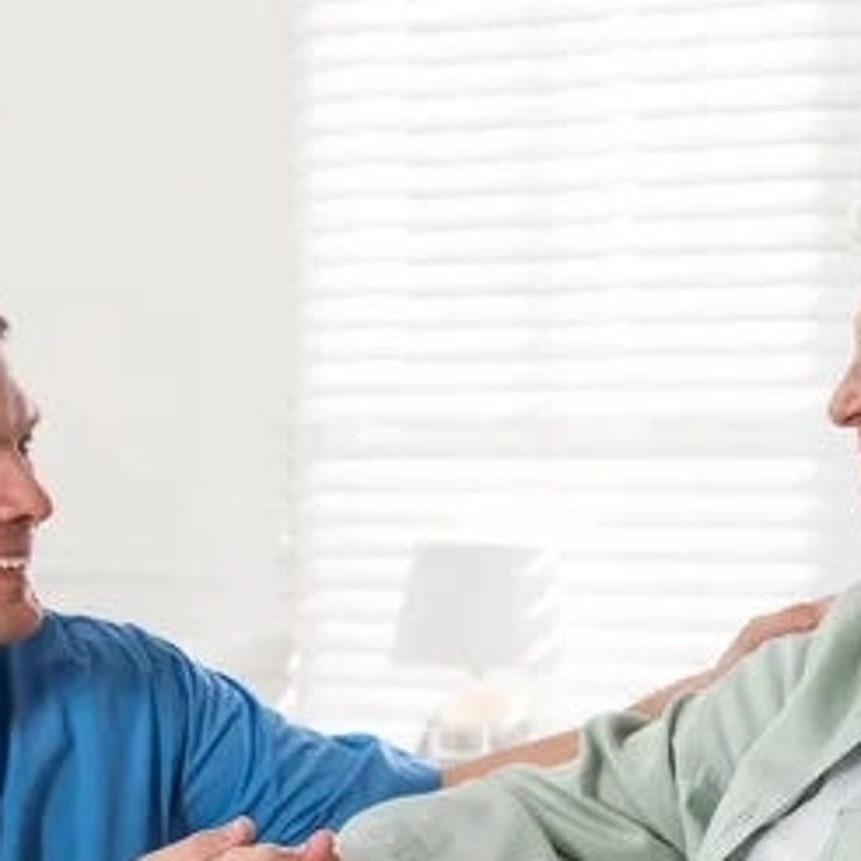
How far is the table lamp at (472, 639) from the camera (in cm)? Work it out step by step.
Edges: (457, 542), (457, 762)
Physical size: about 31.0 cm
Size in the image = 762 - 542 = 220 px
Focal length: about 2550 px
Distance from the camera = focal length * physical size / size in the image = 2550 * 31.0 / 220 = 359.3 cm
